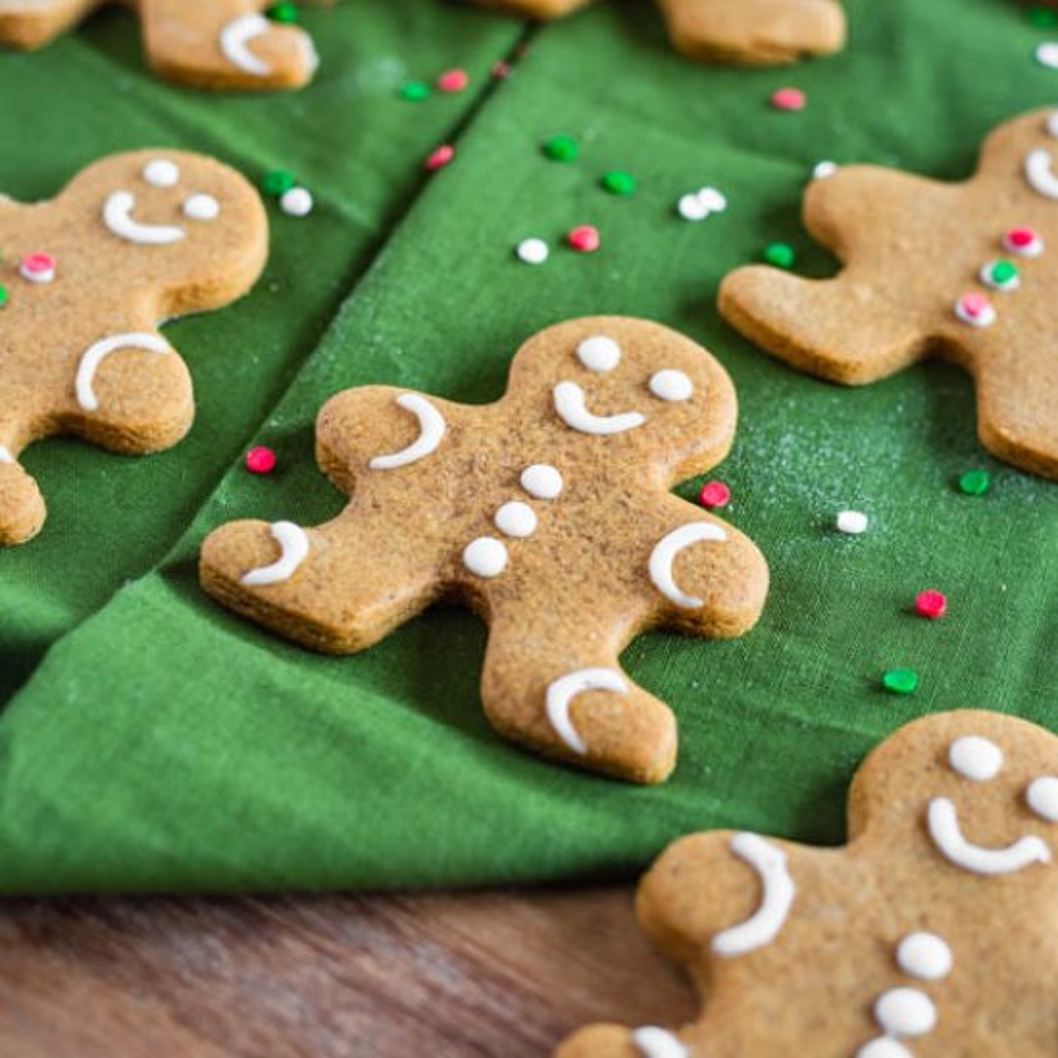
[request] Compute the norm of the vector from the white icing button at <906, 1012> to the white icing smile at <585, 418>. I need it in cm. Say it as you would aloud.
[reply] ten centimetres
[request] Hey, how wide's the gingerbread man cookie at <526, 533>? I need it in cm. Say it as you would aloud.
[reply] eight centimetres
